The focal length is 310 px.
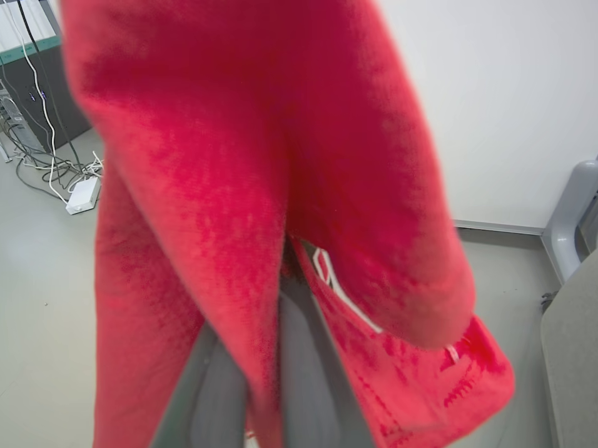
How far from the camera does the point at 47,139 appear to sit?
56.06 inches

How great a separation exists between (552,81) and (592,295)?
0.341m

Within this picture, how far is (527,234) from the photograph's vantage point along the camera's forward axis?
69.0 cm

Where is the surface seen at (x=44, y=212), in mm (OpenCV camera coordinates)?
(-977, -43, 1058)

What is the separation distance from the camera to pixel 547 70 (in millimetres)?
490

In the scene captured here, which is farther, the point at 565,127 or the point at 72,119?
the point at 72,119

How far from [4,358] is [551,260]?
3.943 feet

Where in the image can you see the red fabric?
(220, 155)

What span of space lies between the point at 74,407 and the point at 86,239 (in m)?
0.539

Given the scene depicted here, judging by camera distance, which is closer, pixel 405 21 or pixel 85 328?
pixel 405 21

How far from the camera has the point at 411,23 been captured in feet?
1.624

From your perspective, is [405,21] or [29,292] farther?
[29,292]

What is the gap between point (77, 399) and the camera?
54.2 centimetres

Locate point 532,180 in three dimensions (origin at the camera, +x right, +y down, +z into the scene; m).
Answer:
(0.441, -0.082, 0.611)

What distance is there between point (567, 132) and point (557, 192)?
0.127 metres

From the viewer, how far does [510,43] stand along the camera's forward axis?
1.574ft

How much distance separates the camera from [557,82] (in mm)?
496

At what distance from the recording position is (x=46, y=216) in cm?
103.7
